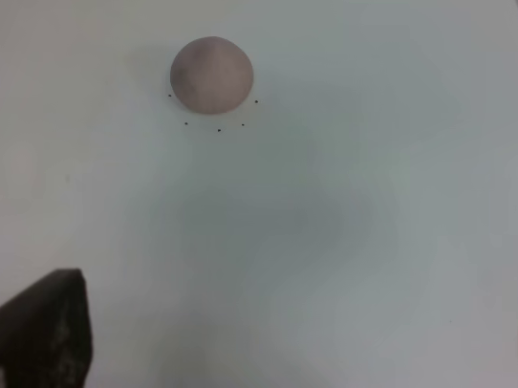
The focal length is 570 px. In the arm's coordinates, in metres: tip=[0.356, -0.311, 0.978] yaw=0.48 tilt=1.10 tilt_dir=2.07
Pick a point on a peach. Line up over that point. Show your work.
Peach: at (212, 74)
Where the gripper would land: below the picture
Gap right in the picture ≈ -0.071 m
Gap up in the picture ≈ 0.299 m
Picture right, in the arm's axes = (cos(yaw), sin(yaw)) = (cos(0.48), sin(0.48)) = (0.887, 0.462)
Picture up, in the arm's axes = (-sin(yaw), cos(yaw)) = (-0.462, 0.887)
Move = gap right * picture right + gap up * picture up = -0.071 * (0.887, 0.462) + 0.299 * (-0.462, 0.887) = (-0.201, 0.232) m
New position = tip + move = (0.356, -0.311) + (-0.201, 0.232) = (0.155, -0.079) m
Distance to move = sqrt((-0.201)^2 + 0.232^2) = 0.307 m
Already lined up (within 0.02 m)? 0.307 >= 0.02, so no
